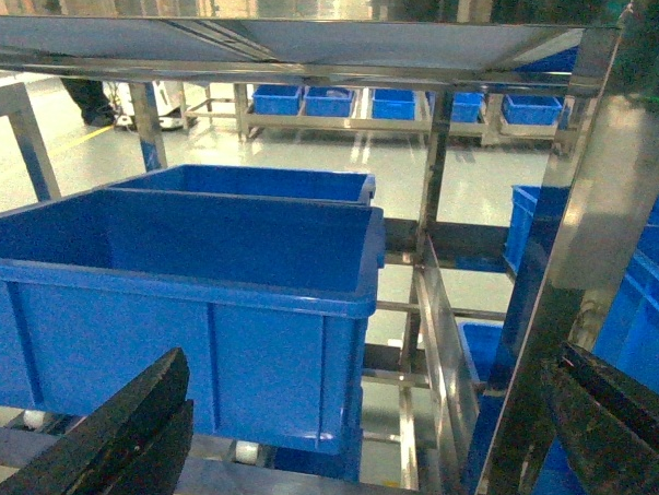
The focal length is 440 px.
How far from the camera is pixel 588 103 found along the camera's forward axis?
0.192 metres

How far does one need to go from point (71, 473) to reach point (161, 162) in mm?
1094

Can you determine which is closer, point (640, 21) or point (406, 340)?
point (640, 21)

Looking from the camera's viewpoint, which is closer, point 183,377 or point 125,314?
point 183,377

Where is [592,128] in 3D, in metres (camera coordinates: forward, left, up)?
(0.191, -0.115, 0.052)

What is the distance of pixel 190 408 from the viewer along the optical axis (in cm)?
10.2

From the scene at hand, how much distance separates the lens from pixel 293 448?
1.383 feet

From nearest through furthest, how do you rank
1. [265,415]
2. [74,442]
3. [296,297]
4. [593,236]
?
1. [74,442]
2. [593,236]
3. [296,297]
4. [265,415]

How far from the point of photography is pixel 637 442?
2.97 inches

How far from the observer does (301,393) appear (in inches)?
15.43

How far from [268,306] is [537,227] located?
0.669ft

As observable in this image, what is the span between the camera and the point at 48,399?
17.63 inches

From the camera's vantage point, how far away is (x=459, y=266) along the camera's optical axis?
1054 millimetres

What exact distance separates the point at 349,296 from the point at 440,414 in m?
0.337

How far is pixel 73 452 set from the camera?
0.068m

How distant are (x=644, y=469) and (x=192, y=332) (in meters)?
0.355

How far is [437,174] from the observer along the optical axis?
96.6cm

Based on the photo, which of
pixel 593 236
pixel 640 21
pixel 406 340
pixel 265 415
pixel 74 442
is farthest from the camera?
pixel 406 340

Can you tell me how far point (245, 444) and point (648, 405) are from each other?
1.359 feet

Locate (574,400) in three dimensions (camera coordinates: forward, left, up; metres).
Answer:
(0.091, -0.051, -0.032)

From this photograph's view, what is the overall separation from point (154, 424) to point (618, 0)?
205mm

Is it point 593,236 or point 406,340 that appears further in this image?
point 406,340

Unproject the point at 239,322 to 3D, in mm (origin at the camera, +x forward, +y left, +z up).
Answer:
(373, 75, -64)
